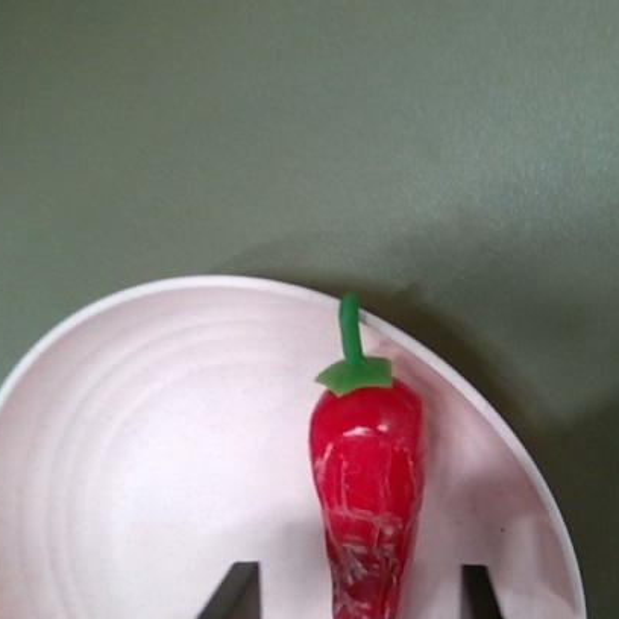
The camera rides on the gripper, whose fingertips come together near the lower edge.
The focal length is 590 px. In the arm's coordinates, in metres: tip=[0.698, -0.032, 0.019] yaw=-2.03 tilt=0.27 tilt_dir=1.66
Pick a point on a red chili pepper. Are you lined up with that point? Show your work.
Red chili pepper: pixel (366, 421)
Where the gripper would land: (359, 592)
Error right in the image ≈ 0.007 m
Error up in the image ≈ 0.055 m
Image right, in the arm's axes = (cos(yaw), sin(yaw)) = (cos(-2.03), sin(-2.03)) = (-0.443, -0.896)
Image up, in the arm's axes = (-sin(yaw), cos(yaw)) = (0.896, -0.443)
Move = error right × image right + error up × image up = 0.007 × (-0.443, -0.896) + 0.055 × (0.896, -0.443) = (0.046, -0.031) m
Target = tip + move = (0.698, -0.032) + (0.046, -0.031) = (0.744, -0.063) m
Distance to move = √(0.046² + (-0.031)²) = 0.055 m
Lined up (within 0.02 m)? 0.055 ≥ 0.02, so no
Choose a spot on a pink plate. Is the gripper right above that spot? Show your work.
Pink plate: pixel (140, 463)
Where the gripper would land: (359, 592)
Error right in the image ≈ -0.082 m
Error up in the image ≈ 0.024 m
Image right, in the arm's axes = (cos(yaw), sin(yaw)) = (cos(-2.03), sin(-2.03)) = (-0.443, -0.896)
Image up, in the arm's axes = (-sin(yaw), cos(yaw)) = (0.896, -0.443)
Move = error right × image right + error up × image up = -0.082 × (-0.443, -0.896) + 0.024 × (0.896, -0.443) = (0.058, 0.063) m
Target = tip + move = (0.698, -0.032) + (0.058, 0.063) = (0.756, 0.031) m
Distance to move = √(0.058² + 0.063²) = 0.086 m
Lined up (within 0.02 m)? 0.086 ≥ 0.02, so no
